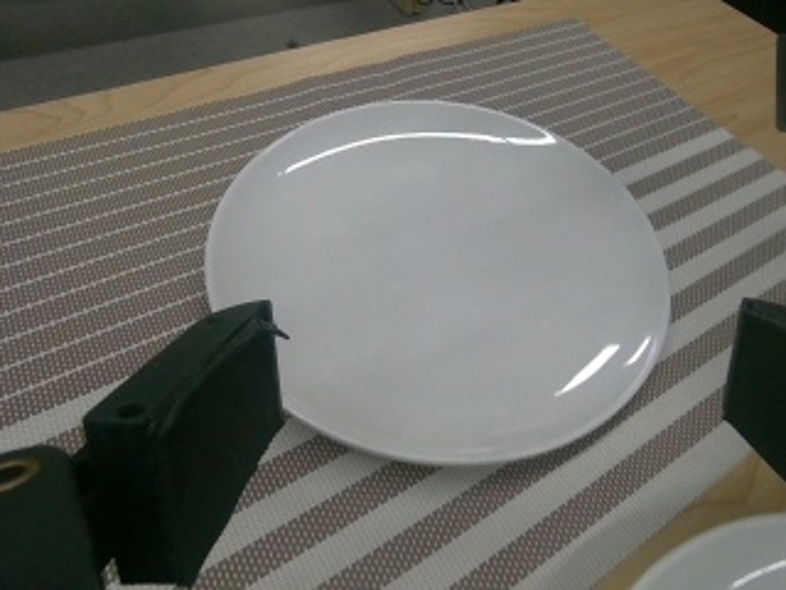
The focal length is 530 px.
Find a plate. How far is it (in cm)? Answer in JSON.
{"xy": [443, 242], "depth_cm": 25.3}
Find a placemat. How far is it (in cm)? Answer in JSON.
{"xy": [70, 220], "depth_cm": 24.0}
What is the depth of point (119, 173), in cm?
26.0
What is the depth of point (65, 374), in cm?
19.7
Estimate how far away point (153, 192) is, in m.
0.255
